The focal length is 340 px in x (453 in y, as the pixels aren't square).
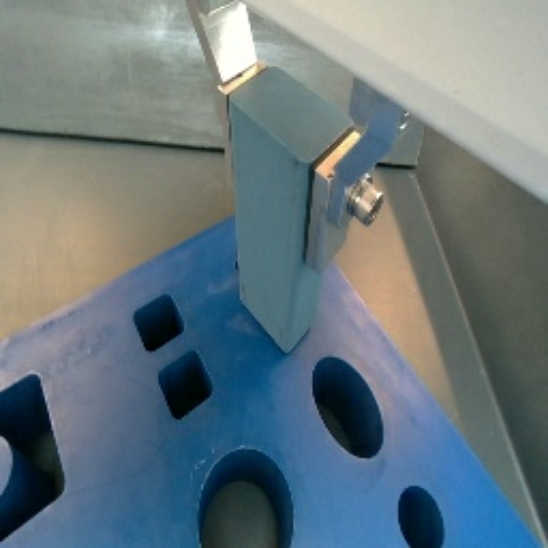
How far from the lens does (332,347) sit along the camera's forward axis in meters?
0.19

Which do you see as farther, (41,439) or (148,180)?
(148,180)

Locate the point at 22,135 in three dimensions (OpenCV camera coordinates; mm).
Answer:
(-234, -99, 315)

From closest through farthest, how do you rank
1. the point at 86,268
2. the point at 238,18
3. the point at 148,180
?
the point at 238,18, the point at 86,268, the point at 148,180

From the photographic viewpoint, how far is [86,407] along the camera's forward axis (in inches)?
6.40

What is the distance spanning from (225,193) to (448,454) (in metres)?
0.23

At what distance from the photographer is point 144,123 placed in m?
0.32

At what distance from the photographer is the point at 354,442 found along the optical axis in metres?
0.21

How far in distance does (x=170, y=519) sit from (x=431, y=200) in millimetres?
313

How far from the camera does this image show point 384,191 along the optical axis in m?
0.34

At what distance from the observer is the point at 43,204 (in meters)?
0.28

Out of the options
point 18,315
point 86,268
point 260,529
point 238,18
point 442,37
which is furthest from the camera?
point 86,268

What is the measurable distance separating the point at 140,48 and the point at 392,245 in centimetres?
27.6

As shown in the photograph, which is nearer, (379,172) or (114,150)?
(114,150)

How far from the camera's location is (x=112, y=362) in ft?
0.57

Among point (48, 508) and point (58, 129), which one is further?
point (58, 129)

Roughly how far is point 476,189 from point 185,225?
0.26m

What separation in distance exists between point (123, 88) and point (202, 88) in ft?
0.25

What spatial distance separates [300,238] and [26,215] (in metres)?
0.25

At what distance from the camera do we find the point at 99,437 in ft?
0.52

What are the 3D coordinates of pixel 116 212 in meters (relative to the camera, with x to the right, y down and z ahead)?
(-0.130, -0.039, 0.286)

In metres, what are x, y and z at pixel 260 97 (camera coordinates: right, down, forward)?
(-0.003, -0.050, 0.125)

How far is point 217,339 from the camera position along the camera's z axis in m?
0.19
